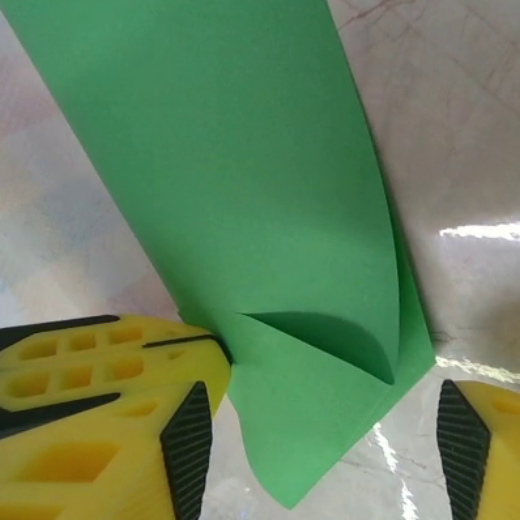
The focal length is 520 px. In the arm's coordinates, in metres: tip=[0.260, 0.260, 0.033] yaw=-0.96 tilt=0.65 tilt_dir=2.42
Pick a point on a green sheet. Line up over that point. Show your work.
Green sheet: at (171, 22)
Going straight down, the gripper lands at: (387, 330)
Error right in the image ≈ -0.053 m
Error up in the image ≈ 0.054 m
Image right, in the arm's axes = (cos(yaw), sin(yaw)) = (cos(-0.96), sin(-0.96)) = (0.574, -0.819)
Image up, in the arm's axes = (-sin(yaw), cos(yaw)) = (0.819, 0.574)
Move = error right · image right + error up · image up = -0.053 · (0.574, -0.819) + 0.054 · (0.819, 0.574) = (0.014, 0.074) m
Target = tip + move = (0.260, 0.260) + (0.014, 0.074) = (0.274, 0.334) m
Distance to move = √(0.014² + 0.074²) = 0.075 m
Already lined up (within 0.02 m)? 0.075 ≥ 0.02, so no
